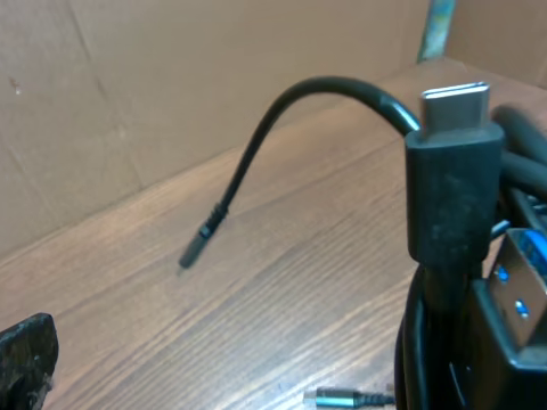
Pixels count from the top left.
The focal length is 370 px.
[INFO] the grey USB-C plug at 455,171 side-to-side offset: right 3.9 cm
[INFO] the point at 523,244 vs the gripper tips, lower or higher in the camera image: higher
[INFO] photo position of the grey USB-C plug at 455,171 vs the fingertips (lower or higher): higher
